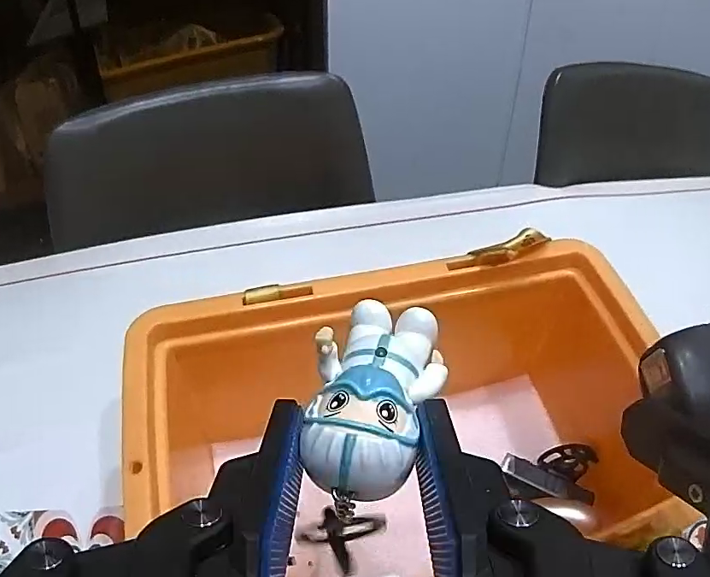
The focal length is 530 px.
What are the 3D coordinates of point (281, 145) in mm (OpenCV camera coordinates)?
(-83, -161, 574)

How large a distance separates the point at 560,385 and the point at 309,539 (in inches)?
8.11

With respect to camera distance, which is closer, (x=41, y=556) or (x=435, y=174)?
(x=41, y=556)

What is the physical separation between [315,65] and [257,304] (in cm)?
69.8

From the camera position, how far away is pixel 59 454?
0.364 meters

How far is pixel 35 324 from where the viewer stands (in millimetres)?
454

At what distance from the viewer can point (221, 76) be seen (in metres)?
0.919

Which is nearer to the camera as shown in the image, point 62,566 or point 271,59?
point 62,566

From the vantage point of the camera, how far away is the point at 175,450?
0.838ft

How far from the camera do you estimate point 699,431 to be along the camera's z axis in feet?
0.360

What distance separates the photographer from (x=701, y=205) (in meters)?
0.601

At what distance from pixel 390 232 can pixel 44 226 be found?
2.831 feet

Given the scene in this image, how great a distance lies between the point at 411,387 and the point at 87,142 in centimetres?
52.9

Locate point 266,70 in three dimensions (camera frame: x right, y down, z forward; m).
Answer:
(-0.173, -0.422, 0.950)

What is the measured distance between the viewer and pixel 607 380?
30.0 cm

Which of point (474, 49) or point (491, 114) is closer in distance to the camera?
point (474, 49)

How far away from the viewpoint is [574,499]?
1.001ft

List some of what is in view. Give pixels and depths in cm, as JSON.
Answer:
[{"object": "white table", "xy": [24, 335], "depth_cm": 44.4}, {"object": "open orange box", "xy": [613, 301], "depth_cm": 29.2}]
